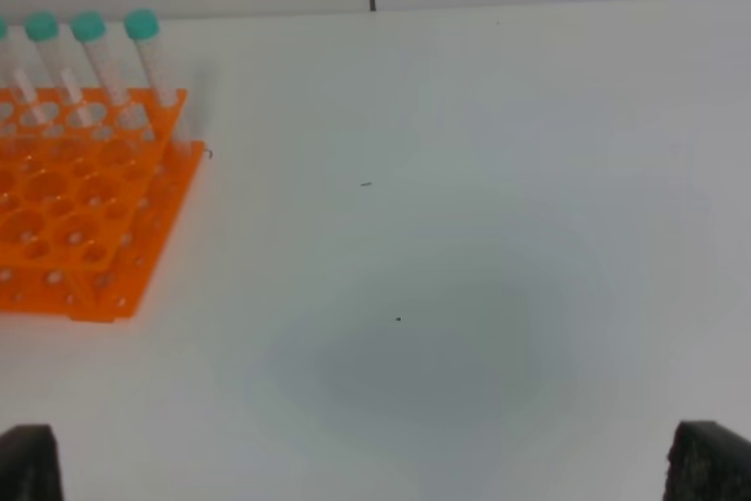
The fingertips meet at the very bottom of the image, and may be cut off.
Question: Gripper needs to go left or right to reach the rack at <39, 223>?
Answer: left

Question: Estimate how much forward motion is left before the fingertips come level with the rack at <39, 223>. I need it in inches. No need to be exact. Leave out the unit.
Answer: 14

